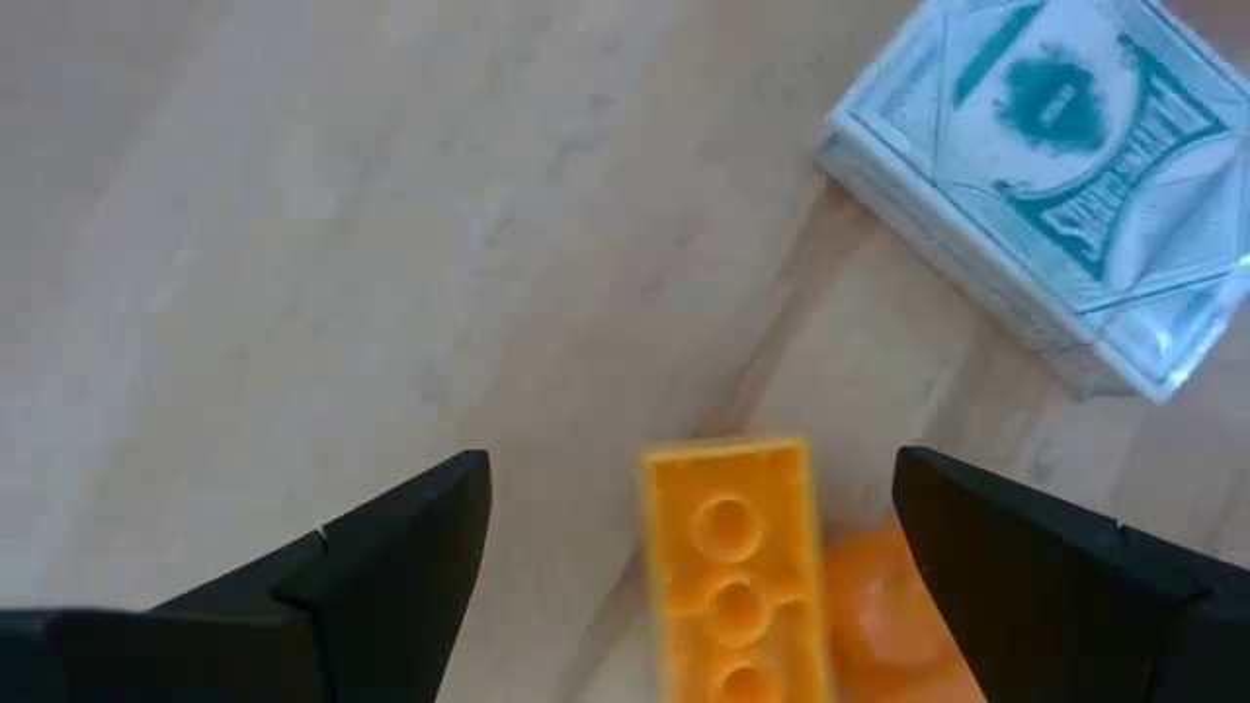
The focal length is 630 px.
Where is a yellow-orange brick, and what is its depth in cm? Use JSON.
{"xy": [733, 567], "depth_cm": 12.2}
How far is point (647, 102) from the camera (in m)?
0.145
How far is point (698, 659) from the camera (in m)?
0.120
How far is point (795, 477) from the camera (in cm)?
12.1
